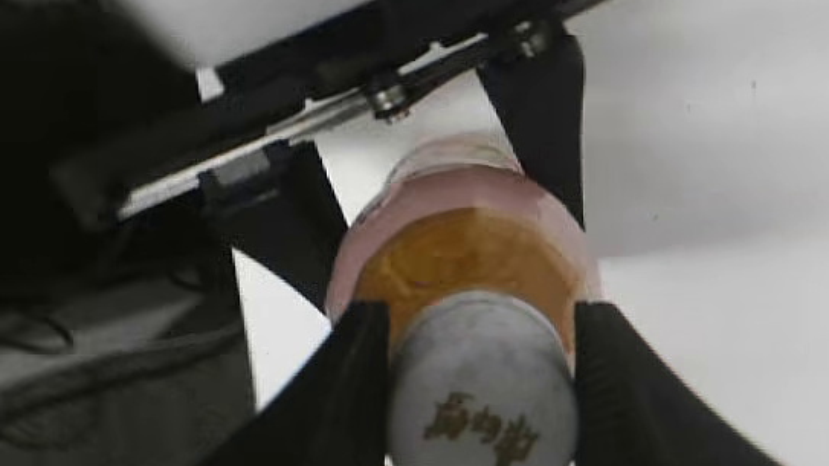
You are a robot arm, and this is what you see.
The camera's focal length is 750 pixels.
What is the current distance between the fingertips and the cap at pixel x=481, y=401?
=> Around 18 mm, I'd say.
